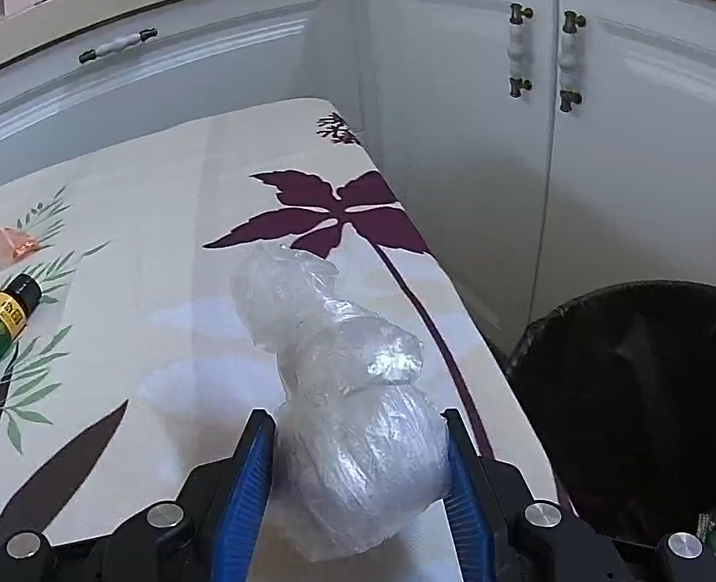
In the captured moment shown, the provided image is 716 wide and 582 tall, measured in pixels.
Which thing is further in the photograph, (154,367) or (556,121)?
(556,121)

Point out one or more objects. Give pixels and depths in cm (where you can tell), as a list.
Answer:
- black-lined trash bin (709, 465): 29.4 cm
- crumpled clear plastic bag (346, 416)

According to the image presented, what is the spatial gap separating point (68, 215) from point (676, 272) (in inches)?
23.15

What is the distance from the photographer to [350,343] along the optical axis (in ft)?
0.367

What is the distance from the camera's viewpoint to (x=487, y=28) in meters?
0.550

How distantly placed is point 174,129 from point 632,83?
460 millimetres

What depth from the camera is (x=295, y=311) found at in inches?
4.64

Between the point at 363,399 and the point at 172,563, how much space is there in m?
0.055

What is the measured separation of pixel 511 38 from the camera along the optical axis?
1.613 ft

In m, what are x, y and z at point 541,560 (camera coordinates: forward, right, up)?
(0.066, 0.030, -0.043)

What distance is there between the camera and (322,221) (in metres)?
0.251

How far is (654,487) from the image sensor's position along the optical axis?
299 mm

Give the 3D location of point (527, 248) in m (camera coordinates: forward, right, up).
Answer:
(0.683, 0.247, 0.064)

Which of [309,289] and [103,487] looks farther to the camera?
[103,487]

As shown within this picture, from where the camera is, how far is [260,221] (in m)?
0.260

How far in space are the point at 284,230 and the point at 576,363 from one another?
197 mm

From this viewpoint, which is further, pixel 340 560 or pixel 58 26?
pixel 58 26

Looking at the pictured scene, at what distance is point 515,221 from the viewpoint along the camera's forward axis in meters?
0.680
